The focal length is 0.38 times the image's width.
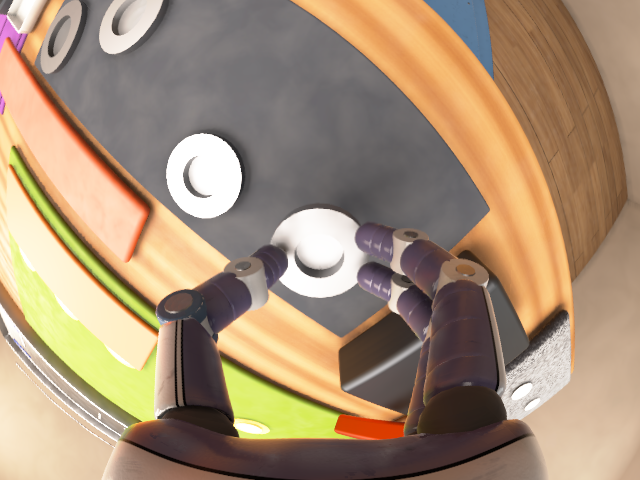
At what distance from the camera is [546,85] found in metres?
0.649

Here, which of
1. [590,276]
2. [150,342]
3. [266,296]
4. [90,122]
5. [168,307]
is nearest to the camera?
[168,307]

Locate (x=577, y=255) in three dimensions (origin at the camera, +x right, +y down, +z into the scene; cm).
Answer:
(182.4, 11.0, 104.0)

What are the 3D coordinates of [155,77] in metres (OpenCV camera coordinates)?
(-0.136, -0.134, 0.138)

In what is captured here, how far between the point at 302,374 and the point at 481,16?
3.551 ft

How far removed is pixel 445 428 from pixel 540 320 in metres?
0.414

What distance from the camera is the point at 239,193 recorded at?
0.176 meters

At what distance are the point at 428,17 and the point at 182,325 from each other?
0.250m

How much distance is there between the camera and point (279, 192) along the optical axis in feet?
0.598

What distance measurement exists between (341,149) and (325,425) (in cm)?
41.5

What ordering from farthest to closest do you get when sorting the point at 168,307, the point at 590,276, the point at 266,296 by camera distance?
the point at 590,276
the point at 266,296
the point at 168,307

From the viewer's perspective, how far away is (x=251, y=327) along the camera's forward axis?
24.9cm

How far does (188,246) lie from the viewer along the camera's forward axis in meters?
0.208

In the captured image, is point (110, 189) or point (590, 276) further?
point (590, 276)

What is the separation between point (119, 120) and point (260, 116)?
140 mm

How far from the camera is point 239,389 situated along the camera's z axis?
0.285 meters

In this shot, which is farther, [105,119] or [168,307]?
[105,119]

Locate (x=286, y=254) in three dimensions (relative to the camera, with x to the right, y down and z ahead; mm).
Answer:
(-18, 8, 127)

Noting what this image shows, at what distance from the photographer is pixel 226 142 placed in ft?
0.518

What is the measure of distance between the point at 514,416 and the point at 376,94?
784 mm

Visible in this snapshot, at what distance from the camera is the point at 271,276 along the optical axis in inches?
4.36

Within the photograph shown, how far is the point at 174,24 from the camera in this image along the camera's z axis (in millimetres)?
119

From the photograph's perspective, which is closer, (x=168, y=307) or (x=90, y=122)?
(x=168, y=307)
